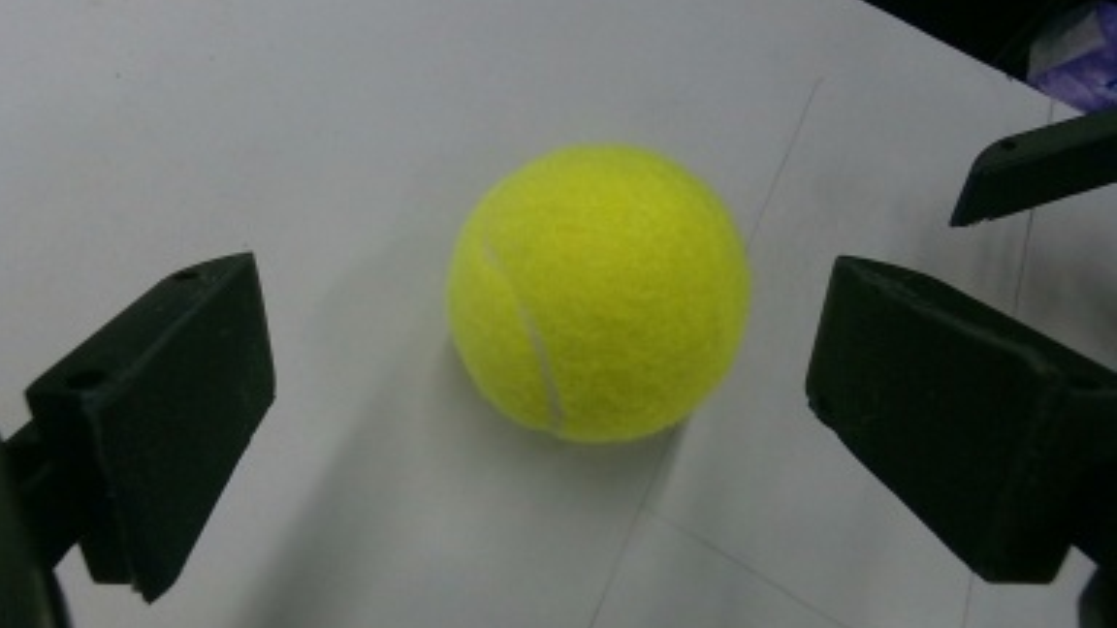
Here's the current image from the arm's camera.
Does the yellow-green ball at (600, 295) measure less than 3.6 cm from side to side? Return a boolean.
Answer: False
